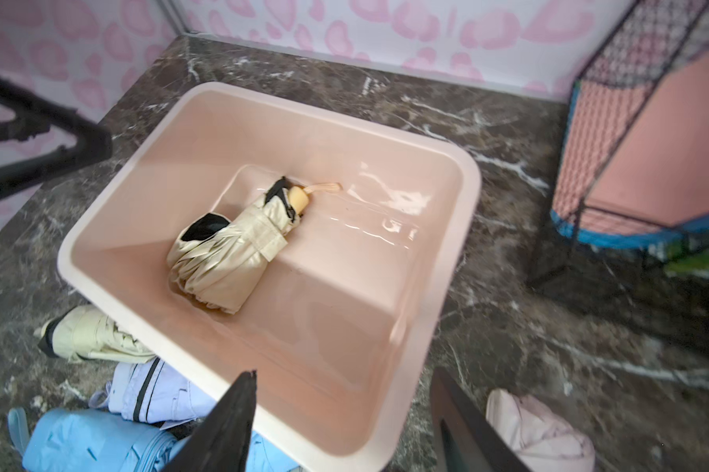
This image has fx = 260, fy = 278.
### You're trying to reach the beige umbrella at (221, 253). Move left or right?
Pretty sure it's left.

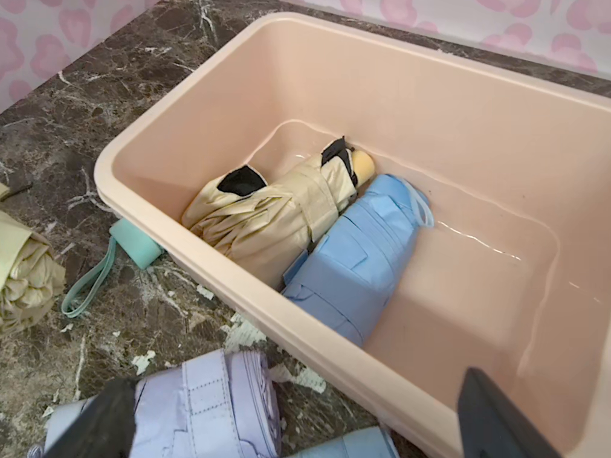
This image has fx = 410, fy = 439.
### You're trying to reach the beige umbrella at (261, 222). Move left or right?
Pretty sure it's left.

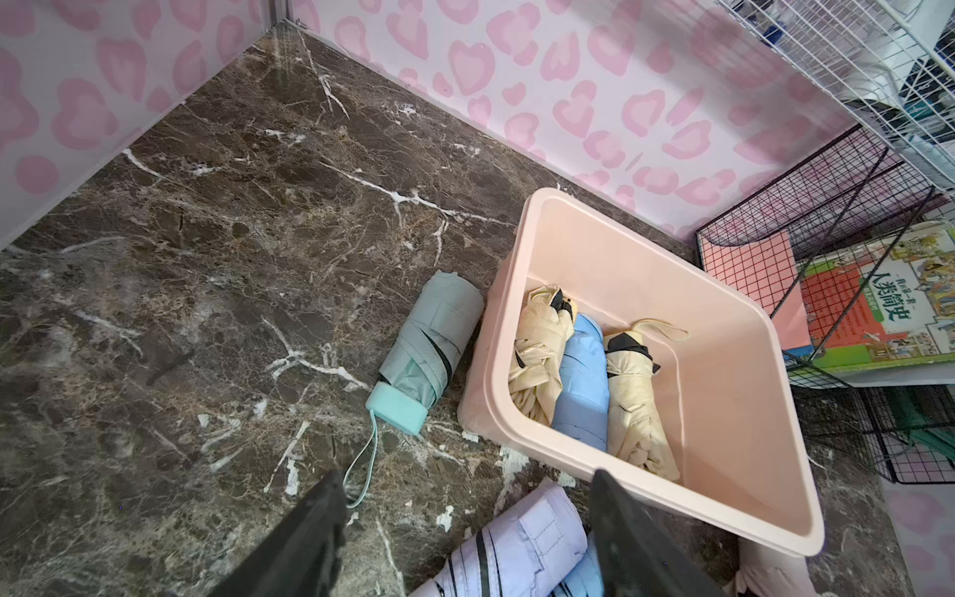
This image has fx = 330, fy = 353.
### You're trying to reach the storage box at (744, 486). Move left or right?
Pretty sure it's right.

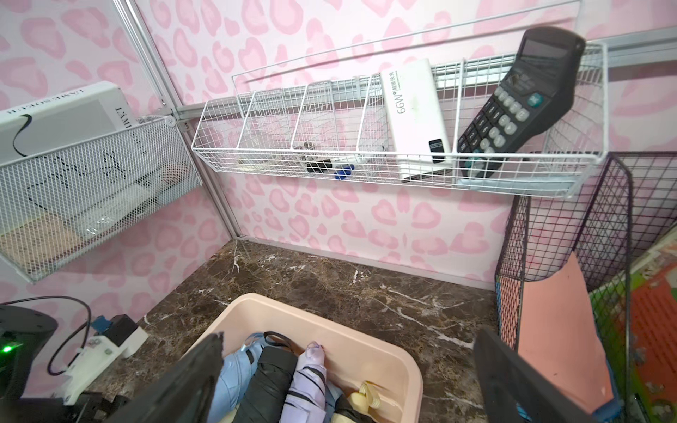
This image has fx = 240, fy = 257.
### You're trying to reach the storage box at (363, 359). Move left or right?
Pretty sure it's right.

